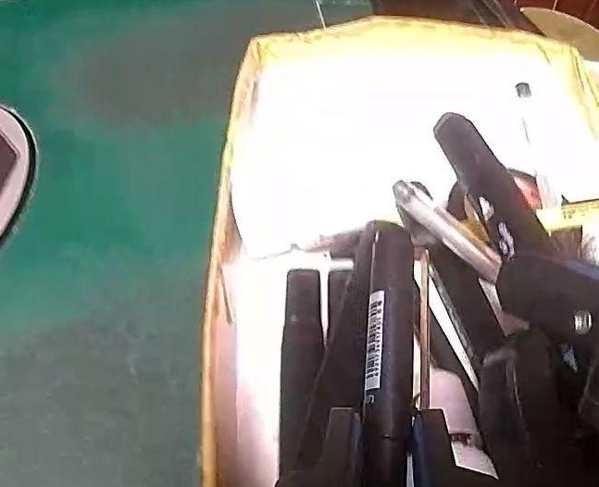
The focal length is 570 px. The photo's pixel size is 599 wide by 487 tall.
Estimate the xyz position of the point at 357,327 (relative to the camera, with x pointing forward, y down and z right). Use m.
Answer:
(0.151, 0.022, 0.015)

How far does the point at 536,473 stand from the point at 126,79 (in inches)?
11.86

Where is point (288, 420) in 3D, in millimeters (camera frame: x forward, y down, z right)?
(167, 54, -4)

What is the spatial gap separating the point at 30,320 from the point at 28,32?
0.268 meters

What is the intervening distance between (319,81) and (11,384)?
205 millimetres

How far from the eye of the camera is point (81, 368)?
0.195 metres

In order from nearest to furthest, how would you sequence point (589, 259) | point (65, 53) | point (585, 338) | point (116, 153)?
point (585, 338) → point (589, 259) → point (116, 153) → point (65, 53)

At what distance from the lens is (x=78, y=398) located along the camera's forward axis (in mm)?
186

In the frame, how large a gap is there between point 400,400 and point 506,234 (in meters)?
0.067

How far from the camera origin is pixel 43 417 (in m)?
0.180

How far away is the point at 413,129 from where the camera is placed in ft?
0.901

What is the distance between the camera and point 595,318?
11.1 cm

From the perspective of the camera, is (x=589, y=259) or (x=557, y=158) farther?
(x=557, y=158)

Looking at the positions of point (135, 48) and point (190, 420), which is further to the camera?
point (135, 48)

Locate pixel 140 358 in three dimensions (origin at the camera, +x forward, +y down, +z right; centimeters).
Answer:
(19.9, 4.1, -5.9)

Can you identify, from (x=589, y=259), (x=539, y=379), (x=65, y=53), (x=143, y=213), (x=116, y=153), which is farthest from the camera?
(x=65, y=53)

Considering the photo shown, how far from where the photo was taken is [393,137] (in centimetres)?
27.3

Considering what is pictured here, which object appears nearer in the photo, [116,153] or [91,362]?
[91,362]

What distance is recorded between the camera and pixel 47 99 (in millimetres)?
310

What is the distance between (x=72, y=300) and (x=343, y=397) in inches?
5.07

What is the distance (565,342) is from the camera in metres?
0.123

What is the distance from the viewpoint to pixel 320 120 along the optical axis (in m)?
0.280

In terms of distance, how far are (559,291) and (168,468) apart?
0.130 metres
